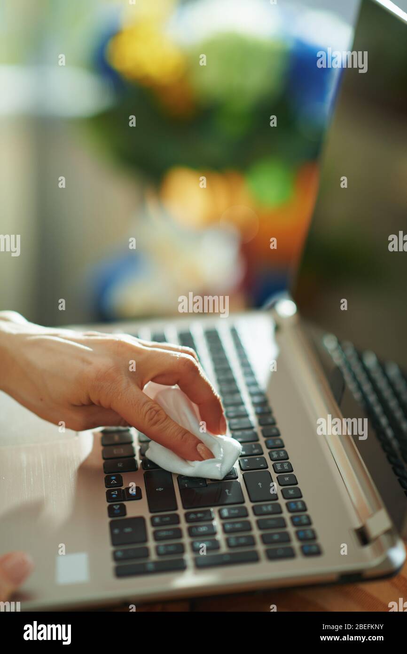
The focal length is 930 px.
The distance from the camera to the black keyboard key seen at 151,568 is 47 cm.
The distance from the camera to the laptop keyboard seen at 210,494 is 51 cm.
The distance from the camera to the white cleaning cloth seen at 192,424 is 54 cm.
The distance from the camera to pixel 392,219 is 57 cm.
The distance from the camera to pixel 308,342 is 65 cm.
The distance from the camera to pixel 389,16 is 56 cm.
